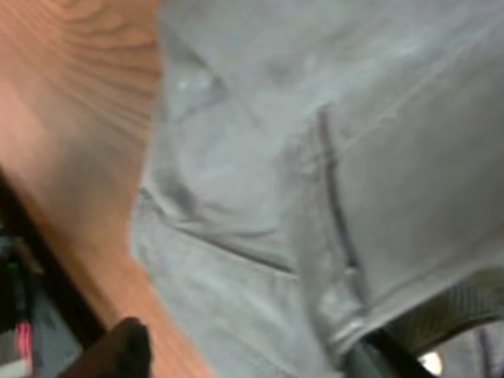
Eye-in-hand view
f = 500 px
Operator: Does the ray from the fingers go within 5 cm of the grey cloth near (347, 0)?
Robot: No.
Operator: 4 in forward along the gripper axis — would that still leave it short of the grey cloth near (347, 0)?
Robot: Yes.
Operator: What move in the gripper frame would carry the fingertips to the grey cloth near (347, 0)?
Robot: Right by 4.2 cm; up by 4.5 cm; forward by 14.7 cm.
